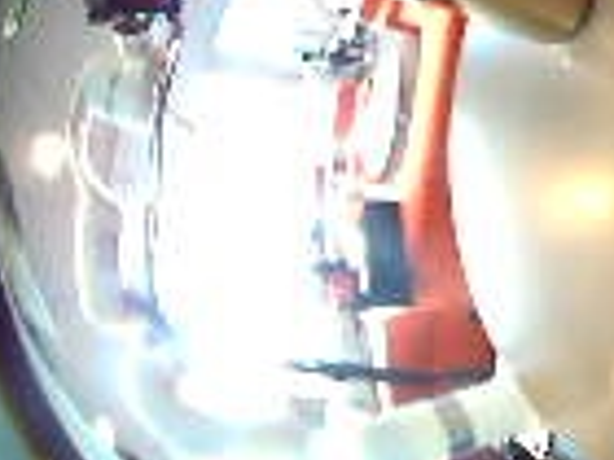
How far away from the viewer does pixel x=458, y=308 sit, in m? 1.551m.
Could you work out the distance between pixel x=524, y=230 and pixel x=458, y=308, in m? 1.352m.
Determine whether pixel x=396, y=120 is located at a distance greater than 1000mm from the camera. Yes.
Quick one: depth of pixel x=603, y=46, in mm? 179mm.
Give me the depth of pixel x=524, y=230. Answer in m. 0.328m.
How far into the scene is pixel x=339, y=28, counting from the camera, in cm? 506.4cm.
